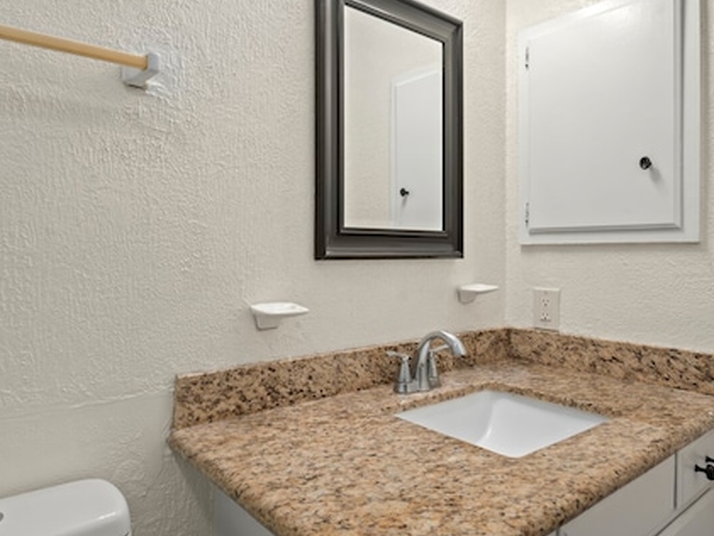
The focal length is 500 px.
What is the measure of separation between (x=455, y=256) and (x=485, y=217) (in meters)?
0.20

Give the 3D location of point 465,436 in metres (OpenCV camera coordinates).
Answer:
(0.24, 0.39, 1.21)

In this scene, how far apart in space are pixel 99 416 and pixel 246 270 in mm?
372

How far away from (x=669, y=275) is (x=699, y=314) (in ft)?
0.35

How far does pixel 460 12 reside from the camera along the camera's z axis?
1.41m

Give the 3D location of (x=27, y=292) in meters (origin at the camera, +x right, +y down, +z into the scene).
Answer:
(-0.51, 0.04, 0.71)

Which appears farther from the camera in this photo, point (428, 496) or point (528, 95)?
point (528, 95)

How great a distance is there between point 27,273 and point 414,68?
1.01m

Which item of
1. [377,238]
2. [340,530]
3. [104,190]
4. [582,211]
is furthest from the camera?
[582,211]

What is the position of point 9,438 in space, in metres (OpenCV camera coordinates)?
(-0.53, 0.26, 0.71)

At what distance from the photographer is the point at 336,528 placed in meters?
0.59

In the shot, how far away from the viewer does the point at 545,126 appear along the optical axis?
1.48 meters

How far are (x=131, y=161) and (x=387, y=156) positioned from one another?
0.63 m

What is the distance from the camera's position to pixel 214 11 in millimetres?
917

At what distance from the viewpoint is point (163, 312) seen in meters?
0.87

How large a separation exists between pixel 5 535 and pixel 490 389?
1041 millimetres

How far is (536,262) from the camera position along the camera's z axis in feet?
5.05

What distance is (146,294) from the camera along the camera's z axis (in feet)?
2.77

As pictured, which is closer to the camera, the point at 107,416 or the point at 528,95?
the point at 107,416

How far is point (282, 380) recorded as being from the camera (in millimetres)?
1032

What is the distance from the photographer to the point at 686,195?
126cm

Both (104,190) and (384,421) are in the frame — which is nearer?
(104,190)

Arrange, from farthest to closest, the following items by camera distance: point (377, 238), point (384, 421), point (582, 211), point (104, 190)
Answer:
point (582, 211) > point (377, 238) > point (384, 421) > point (104, 190)
